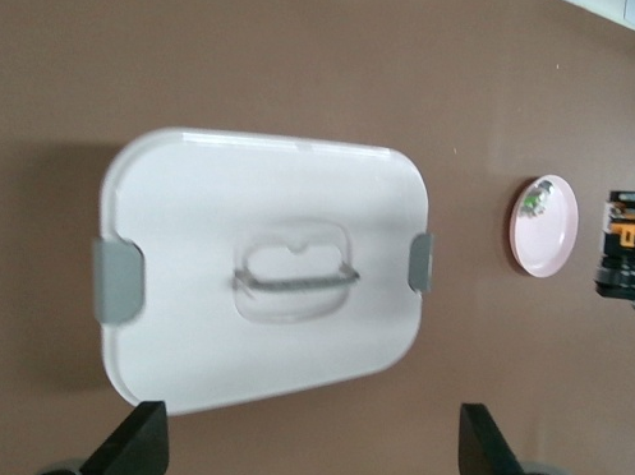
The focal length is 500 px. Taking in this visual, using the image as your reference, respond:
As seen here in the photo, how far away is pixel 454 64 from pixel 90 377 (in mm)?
633

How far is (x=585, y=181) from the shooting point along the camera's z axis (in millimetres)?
938

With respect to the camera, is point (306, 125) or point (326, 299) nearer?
point (326, 299)

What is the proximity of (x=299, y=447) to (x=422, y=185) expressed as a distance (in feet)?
1.305

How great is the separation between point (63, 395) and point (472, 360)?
2.023 ft

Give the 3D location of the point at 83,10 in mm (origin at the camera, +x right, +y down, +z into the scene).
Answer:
(-224, -218, 487)

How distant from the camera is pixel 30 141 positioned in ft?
1.567

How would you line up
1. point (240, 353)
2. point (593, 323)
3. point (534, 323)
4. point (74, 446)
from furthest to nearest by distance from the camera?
point (593, 323)
point (534, 323)
point (74, 446)
point (240, 353)

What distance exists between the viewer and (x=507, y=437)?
0.915m

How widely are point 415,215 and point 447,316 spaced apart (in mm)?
317

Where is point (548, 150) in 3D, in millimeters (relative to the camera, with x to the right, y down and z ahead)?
(417, -158, 869)

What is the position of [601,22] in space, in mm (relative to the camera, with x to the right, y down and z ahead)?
(535, -406, 903)

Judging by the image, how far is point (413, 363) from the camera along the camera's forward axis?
30.06 inches

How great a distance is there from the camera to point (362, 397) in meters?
0.721

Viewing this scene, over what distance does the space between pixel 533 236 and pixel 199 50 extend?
2.069ft

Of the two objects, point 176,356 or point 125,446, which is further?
point 176,356

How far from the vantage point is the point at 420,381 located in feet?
2.550

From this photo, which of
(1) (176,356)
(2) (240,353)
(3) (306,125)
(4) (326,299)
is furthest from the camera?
(3) (306,125)

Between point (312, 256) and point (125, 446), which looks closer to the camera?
point (125, 446)

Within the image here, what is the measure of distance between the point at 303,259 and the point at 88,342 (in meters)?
0.249

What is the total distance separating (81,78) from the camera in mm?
492

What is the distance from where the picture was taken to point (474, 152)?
775 mm

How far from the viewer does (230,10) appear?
1.822ft
